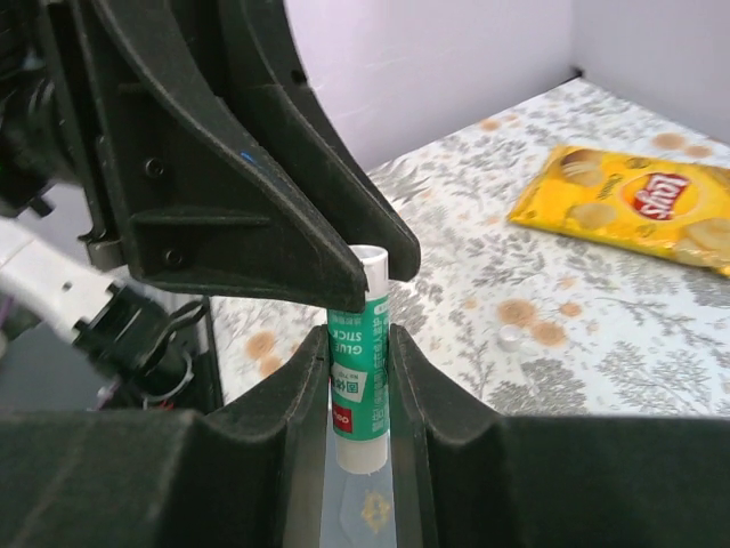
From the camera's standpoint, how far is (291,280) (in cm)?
13.1

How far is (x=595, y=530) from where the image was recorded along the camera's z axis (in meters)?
0.029

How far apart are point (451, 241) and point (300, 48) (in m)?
0.354

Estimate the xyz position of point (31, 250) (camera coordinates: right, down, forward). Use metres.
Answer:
(-0.312, -0.027, 0.414)

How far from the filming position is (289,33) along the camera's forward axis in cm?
16.0

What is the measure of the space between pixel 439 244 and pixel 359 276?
479 mm

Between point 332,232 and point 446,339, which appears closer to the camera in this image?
point 332,232

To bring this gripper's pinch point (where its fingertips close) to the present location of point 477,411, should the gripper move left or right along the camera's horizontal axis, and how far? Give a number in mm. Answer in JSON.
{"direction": "right", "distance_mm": 22}

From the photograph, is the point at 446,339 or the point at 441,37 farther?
the point at 441,37

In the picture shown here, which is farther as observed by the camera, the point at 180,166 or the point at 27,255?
the point at 27,255

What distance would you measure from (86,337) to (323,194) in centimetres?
38.0

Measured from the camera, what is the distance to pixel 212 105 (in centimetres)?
12.5

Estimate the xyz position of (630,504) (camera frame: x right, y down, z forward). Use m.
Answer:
(0.018, 0.015, 0.030)

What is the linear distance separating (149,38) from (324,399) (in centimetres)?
10.7

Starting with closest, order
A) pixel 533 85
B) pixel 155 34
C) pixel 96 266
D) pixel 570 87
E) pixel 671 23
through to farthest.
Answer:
pixel 155 34
pixel 96 266
pixel 671 23
pixel 570 87
pixel 533 85

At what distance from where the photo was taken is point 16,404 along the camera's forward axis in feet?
1.952

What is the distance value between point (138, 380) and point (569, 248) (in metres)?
0.510

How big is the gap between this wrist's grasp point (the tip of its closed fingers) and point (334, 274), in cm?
3.5

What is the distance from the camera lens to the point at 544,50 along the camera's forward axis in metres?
0.778

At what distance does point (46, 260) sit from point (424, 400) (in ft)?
1.500

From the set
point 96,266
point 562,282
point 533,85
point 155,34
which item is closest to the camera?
point 155,34

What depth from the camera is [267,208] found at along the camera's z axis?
0.415ft

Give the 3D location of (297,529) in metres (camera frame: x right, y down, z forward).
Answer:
(-0.012, 0.043, 0.076)

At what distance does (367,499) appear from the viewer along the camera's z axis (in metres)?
0.396

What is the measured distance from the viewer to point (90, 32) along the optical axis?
0.120 meters

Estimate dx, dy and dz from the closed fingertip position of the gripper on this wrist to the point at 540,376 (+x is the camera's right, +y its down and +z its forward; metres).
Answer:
(0.170, 0.075, 0.281)

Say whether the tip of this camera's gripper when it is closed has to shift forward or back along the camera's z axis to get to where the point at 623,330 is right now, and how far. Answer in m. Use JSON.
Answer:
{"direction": "forward", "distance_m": 0.289}
